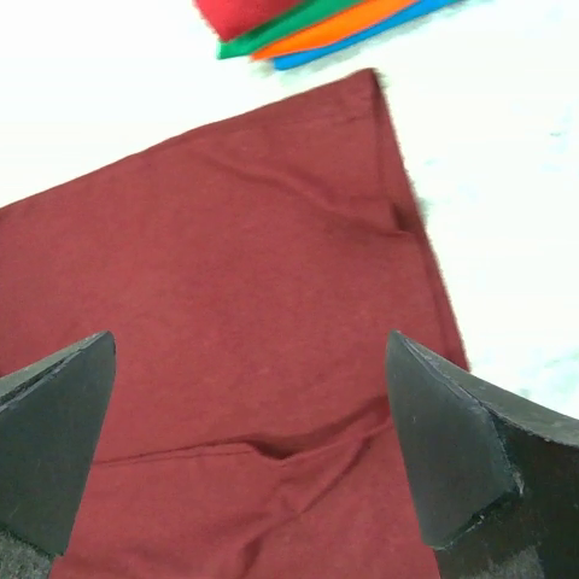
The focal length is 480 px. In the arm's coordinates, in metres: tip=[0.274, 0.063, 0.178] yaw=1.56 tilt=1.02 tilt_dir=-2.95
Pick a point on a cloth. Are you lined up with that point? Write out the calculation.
Cloth: at (250, 253)
Where the gripper would land if it went straight down: (340, 343)
Gap right in the image ≈ -0.062 m
Gap up in the image ≈ 0.061 m
Image right, in the arm's axes = (cos(yaw), sin(yaw)) = (cos(1.56), sin(1.56)) = (0.011, 1.000)
Image up, in the arm's axes = (-sin(yaw), cos(yaw)) = (-1.000, 0.011)
Move = gap right × image right + gap up × image up = -0.062 × (0.011, 1.000) + 0.061 × (-1.000, 0.011) = (-0.062, -0.061) m
New position = tip + move = (0.274, 0.063) + (-0.062, -0.061) = (0.212, 0.002) m
Distance to move = √((-0.062)² + (-0.061)²) = 0.087 m
Lined up (within 0.02 m)? 0.087 ≥ 0.02, so no
